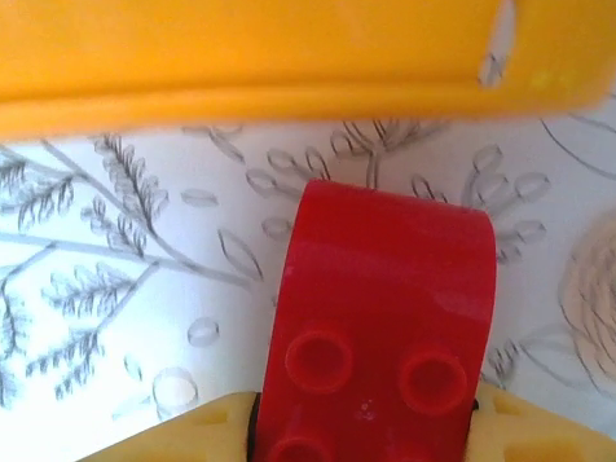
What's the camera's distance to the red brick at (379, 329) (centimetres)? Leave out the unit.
7.2

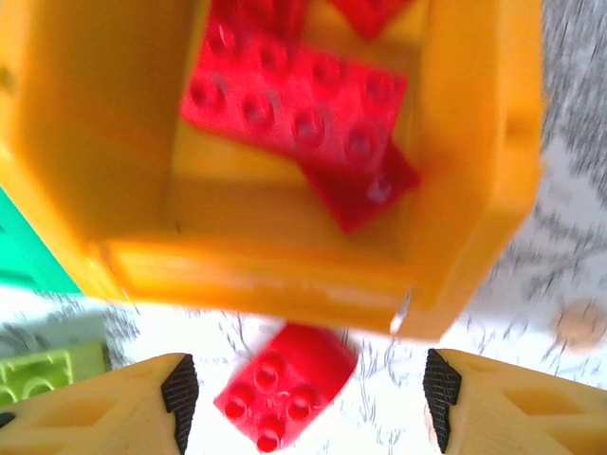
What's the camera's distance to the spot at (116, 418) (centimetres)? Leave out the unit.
6.1

